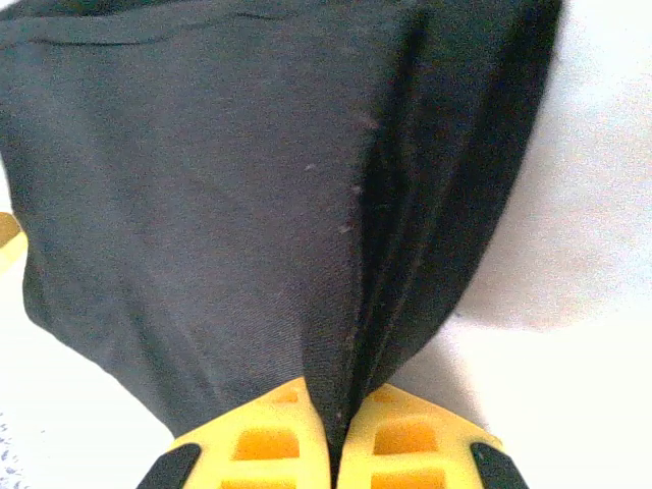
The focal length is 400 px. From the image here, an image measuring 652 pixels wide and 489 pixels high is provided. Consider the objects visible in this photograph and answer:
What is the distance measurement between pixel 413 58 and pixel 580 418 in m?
0.096

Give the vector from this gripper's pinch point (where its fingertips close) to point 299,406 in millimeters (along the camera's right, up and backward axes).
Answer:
(-6, 5, 17)

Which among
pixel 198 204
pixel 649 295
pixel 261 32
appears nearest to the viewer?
pixel 649 295

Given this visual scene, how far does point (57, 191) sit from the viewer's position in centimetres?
25.0

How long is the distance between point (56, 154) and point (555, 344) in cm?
27.2

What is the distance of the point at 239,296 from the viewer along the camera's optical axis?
156mm

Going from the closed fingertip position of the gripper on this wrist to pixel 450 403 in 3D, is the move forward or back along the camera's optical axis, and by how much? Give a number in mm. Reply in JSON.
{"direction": "forward", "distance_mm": 24}

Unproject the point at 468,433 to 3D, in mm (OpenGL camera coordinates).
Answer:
(23, -31, -66)

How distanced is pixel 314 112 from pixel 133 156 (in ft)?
0.359

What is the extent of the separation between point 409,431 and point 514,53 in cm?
8.3

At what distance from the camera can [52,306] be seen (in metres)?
0.298

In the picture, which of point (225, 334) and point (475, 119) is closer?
point (475, 119)

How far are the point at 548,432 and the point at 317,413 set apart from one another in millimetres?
66

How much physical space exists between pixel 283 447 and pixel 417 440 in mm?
24

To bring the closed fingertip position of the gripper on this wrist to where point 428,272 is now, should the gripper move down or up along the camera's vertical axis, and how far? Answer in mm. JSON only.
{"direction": "up", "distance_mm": 29}

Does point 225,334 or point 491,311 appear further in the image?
point 225,334

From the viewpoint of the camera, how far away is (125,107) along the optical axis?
7.21 inches

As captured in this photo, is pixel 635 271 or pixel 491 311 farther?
pixel 491 311

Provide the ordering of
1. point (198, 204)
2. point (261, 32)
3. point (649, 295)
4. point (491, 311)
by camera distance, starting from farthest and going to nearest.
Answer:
point (198, 204), point (261, 32), point (491, 311), point (649, 295)

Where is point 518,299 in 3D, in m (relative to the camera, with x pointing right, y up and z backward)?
(0.046, -0.012, -0.096)

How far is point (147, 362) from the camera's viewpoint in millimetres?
221

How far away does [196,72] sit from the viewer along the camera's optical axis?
149 millimetres

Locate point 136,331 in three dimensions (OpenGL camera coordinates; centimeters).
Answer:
(-10.7, -4.7, -22.5)

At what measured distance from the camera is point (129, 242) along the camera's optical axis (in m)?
0.205

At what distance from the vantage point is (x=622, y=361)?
0.085 metres

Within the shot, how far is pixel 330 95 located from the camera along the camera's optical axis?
11.5cm

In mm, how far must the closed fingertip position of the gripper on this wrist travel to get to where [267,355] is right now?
60
